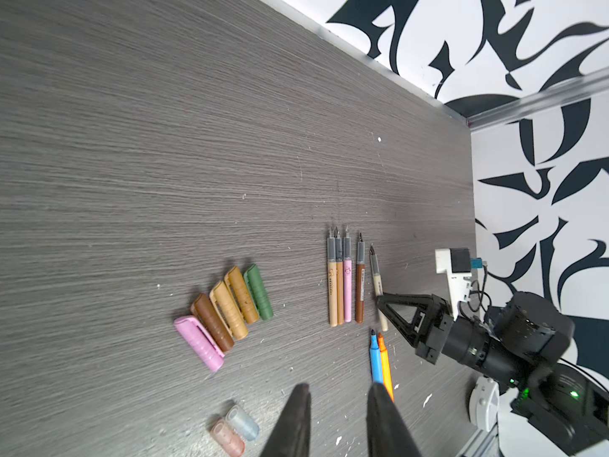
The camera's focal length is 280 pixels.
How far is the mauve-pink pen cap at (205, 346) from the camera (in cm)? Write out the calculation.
Real size ≈ 5.8 cm
Endpoints: (181, 317), (222, 365)
Size in pixels = √((222 − 181)² + (365 − 317)²) = 63 px
Distance from the camera = focal length × real size / size in pixels = 280 × 5.8 / 63 = 25.8 cm
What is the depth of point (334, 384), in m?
0.381
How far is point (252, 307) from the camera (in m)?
0.292
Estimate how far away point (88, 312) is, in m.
0.214
